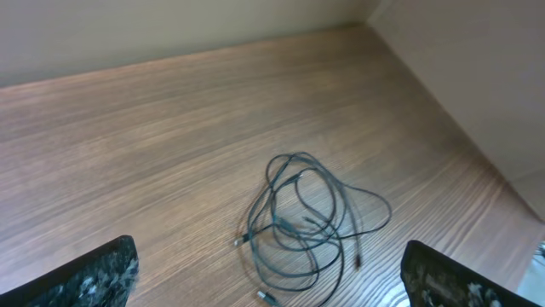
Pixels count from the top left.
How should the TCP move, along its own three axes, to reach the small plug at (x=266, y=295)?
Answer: The gripper should go 10 millimeters to the left, 303 millimeters down and 208 millimeters forward.
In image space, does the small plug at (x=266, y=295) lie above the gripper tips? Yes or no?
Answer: No.
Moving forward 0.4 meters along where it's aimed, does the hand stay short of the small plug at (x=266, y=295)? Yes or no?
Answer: no
